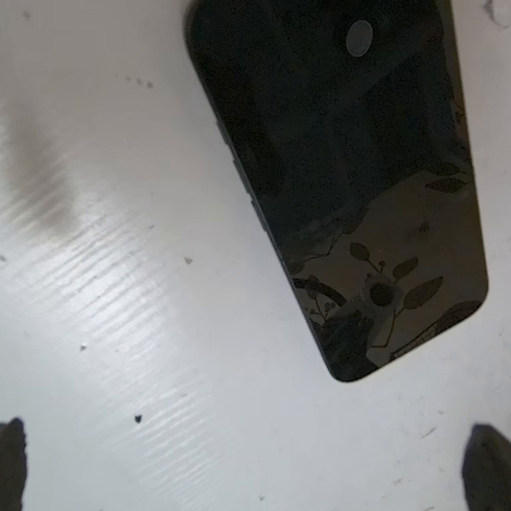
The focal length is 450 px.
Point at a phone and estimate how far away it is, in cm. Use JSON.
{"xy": [320, 35], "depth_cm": 12.1}
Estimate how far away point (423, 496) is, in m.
0.236
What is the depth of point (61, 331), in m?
0.142
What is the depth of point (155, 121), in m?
0.124
